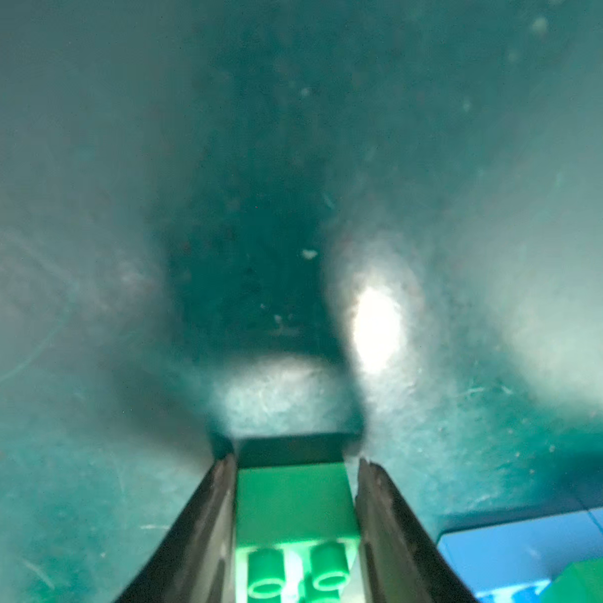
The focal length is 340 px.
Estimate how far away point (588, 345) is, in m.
0.086
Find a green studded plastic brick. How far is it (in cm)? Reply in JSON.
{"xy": [299, 536], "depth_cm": 7.8}
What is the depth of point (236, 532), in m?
0.079
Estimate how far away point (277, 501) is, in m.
0.084
